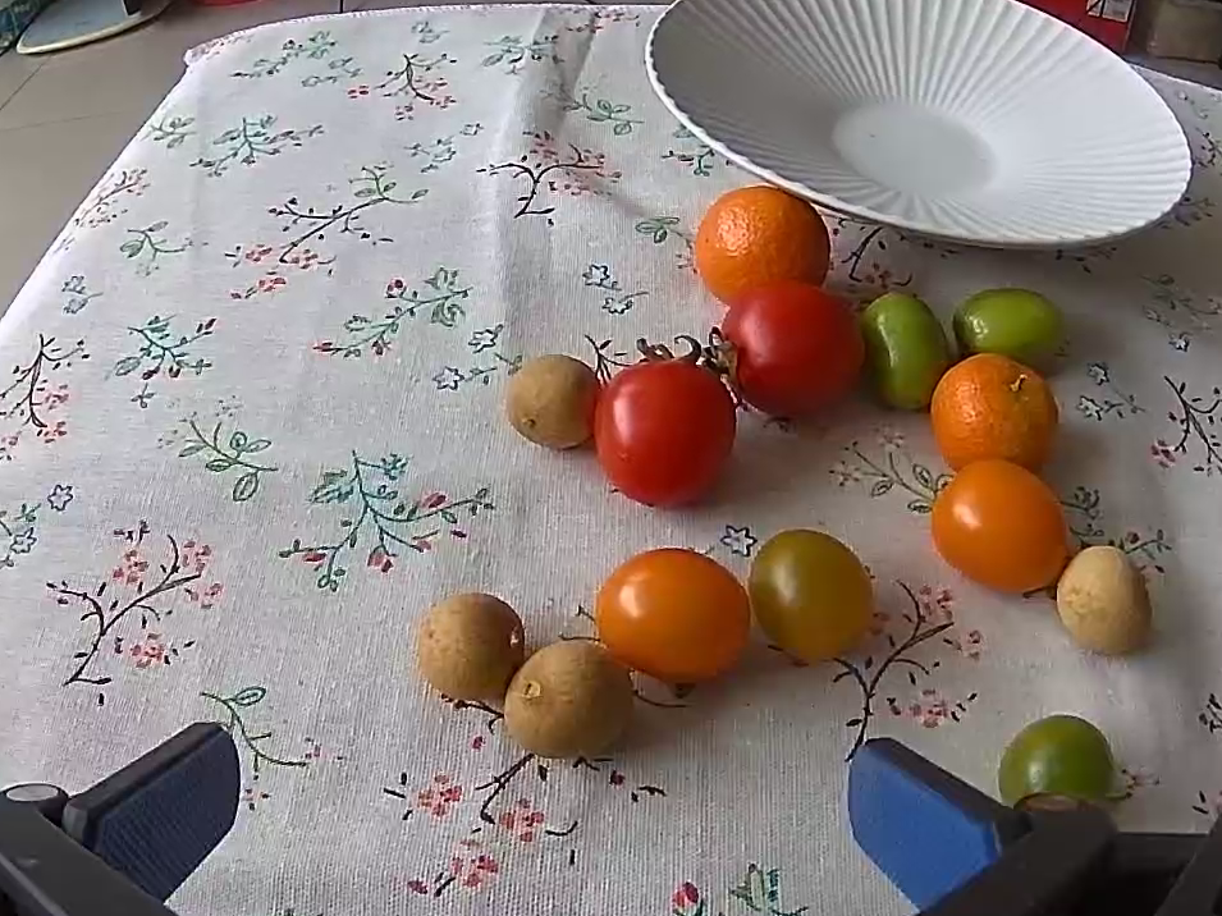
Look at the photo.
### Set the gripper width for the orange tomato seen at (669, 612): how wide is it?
1.4 in.

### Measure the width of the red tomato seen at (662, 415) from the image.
1.4 in.

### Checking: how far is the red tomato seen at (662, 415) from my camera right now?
9.1 in.

